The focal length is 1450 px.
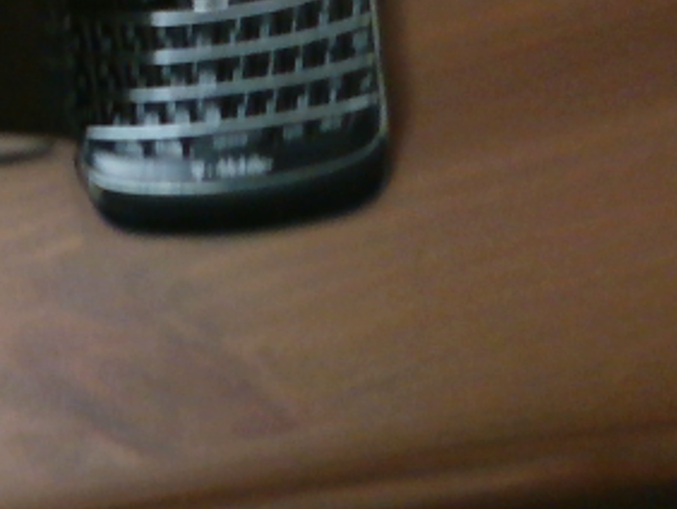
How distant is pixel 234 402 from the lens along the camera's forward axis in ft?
0.911

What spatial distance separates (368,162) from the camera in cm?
26.8

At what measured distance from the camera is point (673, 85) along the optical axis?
0.272 metres

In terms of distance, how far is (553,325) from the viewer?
0.276 metres

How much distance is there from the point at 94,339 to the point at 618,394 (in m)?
0.099

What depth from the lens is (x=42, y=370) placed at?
0.908 feet

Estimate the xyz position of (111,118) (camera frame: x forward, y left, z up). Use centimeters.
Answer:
(26.1, 4.1, 2.5)

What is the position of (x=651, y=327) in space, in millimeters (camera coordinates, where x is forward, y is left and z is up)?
(276, -58, -14)

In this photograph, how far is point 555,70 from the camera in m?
0.271

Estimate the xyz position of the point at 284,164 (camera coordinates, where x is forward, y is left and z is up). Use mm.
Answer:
(264, 10, 16)

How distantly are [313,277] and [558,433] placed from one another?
2.15 inches

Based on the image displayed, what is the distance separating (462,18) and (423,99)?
1.6 centimetres

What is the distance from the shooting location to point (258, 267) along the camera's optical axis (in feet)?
0.901

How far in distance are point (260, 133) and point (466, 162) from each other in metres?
0.039

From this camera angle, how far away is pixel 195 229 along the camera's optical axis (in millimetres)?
270

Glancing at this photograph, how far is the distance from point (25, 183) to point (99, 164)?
1.8cm

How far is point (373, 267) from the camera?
0.903ft

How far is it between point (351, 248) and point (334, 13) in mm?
44
